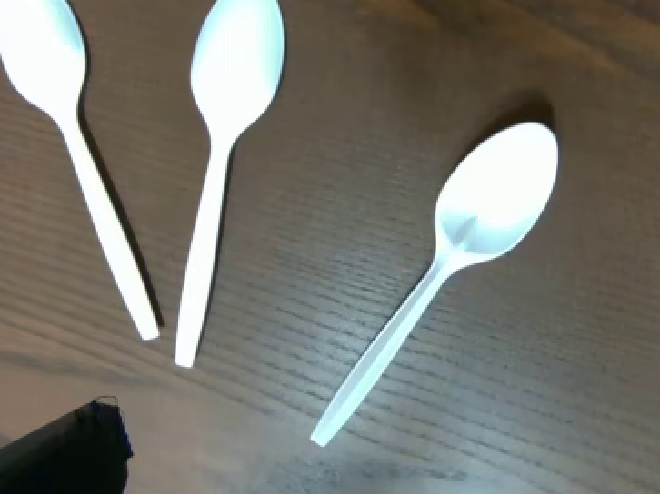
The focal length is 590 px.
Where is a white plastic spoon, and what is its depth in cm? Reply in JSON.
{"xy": [497, 189], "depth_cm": 22.8}
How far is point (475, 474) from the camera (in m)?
0.261
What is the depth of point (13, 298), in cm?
27.1
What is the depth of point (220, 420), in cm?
27.0
